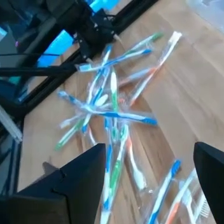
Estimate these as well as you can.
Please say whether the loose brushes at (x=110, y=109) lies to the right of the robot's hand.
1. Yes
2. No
2.
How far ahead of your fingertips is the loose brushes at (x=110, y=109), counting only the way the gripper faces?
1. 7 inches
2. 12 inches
2.
